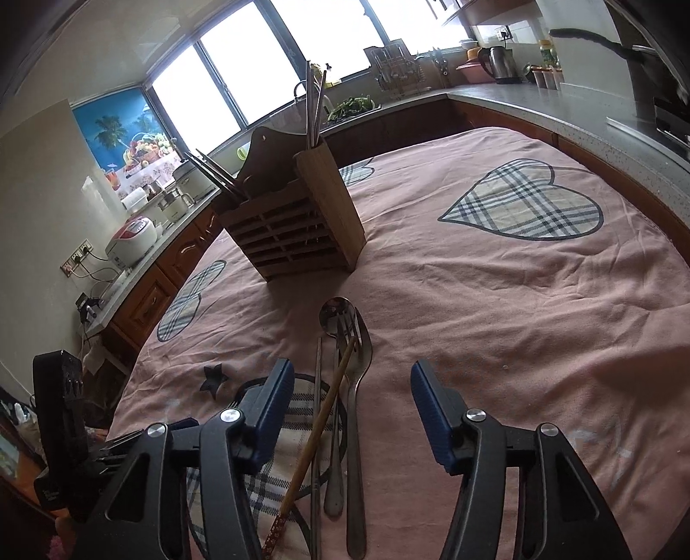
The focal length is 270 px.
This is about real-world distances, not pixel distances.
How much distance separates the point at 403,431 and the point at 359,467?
0.119 ft

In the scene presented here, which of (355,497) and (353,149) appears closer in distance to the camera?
(355,497)

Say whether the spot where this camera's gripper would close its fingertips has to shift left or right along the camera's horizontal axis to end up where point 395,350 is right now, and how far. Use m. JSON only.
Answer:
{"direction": "right", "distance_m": 0.032}

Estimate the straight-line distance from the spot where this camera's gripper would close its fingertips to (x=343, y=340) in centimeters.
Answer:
9.0

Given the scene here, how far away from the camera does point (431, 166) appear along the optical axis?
415 mm

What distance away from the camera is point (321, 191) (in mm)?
244

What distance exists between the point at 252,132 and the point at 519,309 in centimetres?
216.4

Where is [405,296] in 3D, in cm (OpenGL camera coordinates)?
(4.8, -0.1, -22.8)

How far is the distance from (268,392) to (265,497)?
0.124m

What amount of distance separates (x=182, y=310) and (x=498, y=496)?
0.507 meters

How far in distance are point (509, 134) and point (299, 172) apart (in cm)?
47.2

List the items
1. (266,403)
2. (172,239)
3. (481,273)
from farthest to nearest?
1. (172,239)
2. (481,273)
3. (266,403)

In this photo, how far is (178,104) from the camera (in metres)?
1.579

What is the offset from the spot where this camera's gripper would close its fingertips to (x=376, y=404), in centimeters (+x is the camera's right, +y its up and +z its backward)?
(1.6, -3.8, -4.1)

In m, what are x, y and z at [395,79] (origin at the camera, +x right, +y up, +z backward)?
(0.273, 1.306, -1.197)

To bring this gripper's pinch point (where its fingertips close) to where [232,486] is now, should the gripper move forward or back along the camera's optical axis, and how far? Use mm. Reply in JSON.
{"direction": "back", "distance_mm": 81}

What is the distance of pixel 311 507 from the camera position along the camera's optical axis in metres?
0.130

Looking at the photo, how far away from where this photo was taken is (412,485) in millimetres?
121

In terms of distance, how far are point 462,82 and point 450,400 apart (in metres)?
1.845

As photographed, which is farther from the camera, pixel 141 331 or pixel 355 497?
pixel 141 331

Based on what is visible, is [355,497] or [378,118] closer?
[355,497]

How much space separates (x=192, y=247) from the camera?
1.212 m

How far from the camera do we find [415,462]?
0.430ft

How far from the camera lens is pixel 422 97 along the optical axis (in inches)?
40.25

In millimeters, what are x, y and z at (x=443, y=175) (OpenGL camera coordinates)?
(146, 187, -368)

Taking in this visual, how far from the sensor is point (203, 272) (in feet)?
1.661

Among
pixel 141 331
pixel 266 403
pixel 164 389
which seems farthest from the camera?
pixel 141 331
